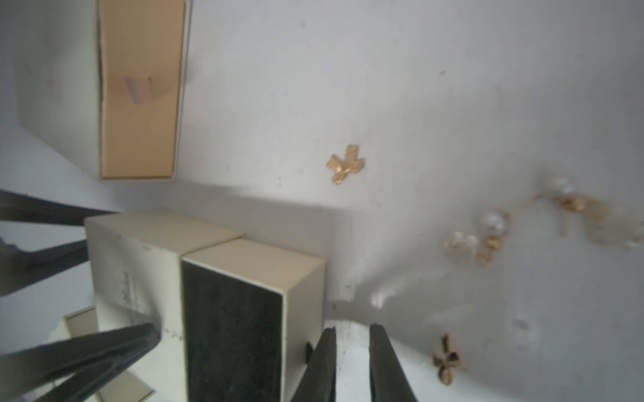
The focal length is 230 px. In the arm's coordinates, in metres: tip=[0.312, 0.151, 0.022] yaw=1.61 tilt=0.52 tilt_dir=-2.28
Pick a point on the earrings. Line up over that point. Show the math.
Earrings: pixel (488, 236)
Going straight down, the gripper lands at: (350, 322)
Error right in the picture: about 0.050 m
Error up in the picture: about 0.042 m
Picture right, in the arm's axes = (cos(yaw), sin(yaw)) = (cos(1.61), sin(1.61)) = (-0.039, 0.999)
Picture up, in the arm's axes = (-sin(yaw), cos(yaw)) = (-0.999, -0.039)
Move = error right * picture right + error up * picture up = 0.050 * (-0.039, 0.999) + 0.042 * (-0.999, -0.039) = (-0.044, 0.048) m
Goal = tip + move = (0.312, 0.151) + (-0.044, 0.048) = (0.268, 0.199) m
Distance to move = sqrt((-0.044)^2 + 0.048^2) = 0.065 m
Lined up to begin with (within 0.02 m)? 0.065 >= 0.02, so no
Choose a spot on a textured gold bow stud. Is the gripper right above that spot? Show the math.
Textured gold bow stud: pixel (345, 169)
Going straight down, the gripper lands at: (350, 322)
Error right in the picture: about -0.002 m
Error up in the picture: about 0.065 m
Picture right, in the arm's axes = (cos(yaw), sin(yaw)) = (cos(1.61), sin(1.61)) = (-0.039, 0.999)
Picture up, in the arm's axes = (-sin(yaw), cos(yaw)) = (-0.999, -0.039)
Move = error right * picture right + error up * picture up = -0.002 * (-0.039, 0.999) + 0.065 * (-0.999, -0.039) = (-0.065, -0.005) m
Goal = tip + move = (0.312, 0.151) + (-0.065, -0.005) = (0.247, 0.146) m
Distance to move = sqrt((-0.065)^2 + (-0.005)^2) = 0.065 m
Lined up (within 0.02 m)? 0.065 >= 0.02, so no
